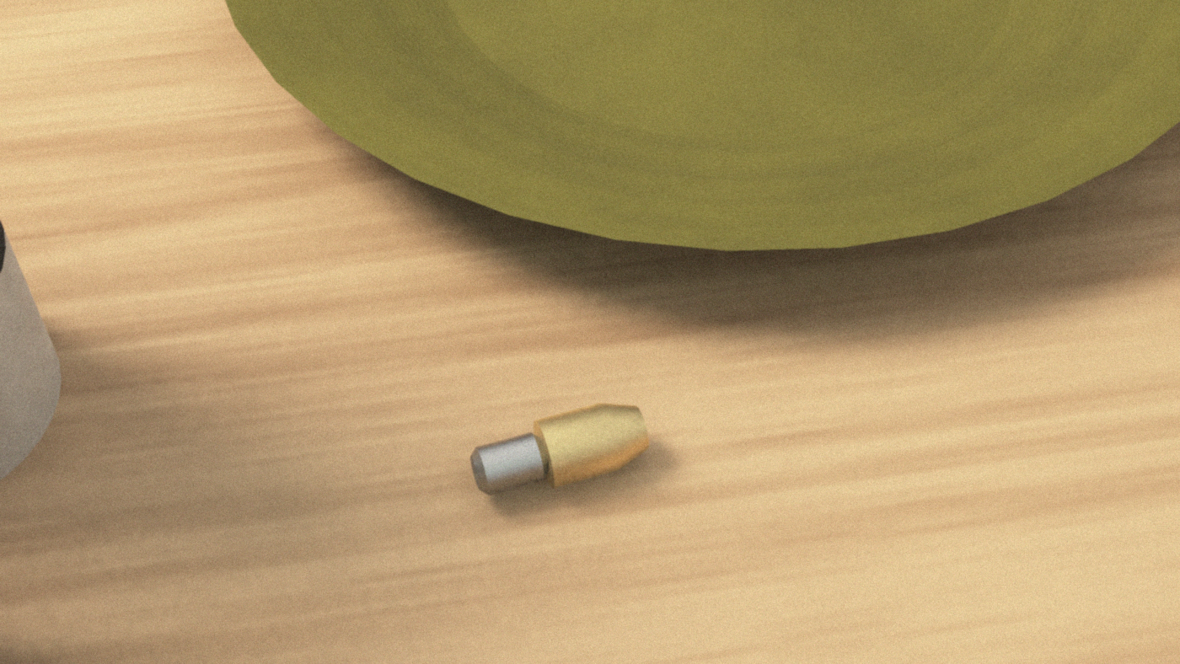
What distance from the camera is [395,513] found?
1.006 feet

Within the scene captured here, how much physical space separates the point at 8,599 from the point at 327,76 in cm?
13.6

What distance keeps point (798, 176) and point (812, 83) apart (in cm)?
4.0

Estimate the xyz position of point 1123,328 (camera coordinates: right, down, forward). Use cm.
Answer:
(11.4, -0.1, 33.6)

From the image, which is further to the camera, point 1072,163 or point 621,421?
point 1072,163

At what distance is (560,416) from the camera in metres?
0.305

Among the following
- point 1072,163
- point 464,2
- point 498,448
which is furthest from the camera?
point 464,2

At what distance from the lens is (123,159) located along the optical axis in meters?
0.373

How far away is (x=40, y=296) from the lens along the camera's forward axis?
1.132 feet

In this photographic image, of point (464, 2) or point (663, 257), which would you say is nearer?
point (663, 257)

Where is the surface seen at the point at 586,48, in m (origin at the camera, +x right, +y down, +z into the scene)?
(-0.001, -0.071, 0.392)

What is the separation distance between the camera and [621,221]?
0.326 metres

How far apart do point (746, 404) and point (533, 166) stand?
72mm

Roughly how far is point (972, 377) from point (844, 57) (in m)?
0.100

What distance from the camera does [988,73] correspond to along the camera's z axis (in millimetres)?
381

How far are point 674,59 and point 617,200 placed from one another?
0.221 ft

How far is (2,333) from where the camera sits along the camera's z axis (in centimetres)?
29.8

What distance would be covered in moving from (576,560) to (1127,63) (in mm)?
180

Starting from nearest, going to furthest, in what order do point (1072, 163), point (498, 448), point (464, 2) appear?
point (498, 448), point (1072, 163), point (464, 2)

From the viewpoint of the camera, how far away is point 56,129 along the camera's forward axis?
381 mm

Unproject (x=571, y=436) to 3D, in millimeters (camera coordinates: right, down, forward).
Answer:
(-4, 20, 302)

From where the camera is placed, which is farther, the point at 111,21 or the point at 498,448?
the point at 111,21

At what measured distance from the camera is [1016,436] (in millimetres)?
317
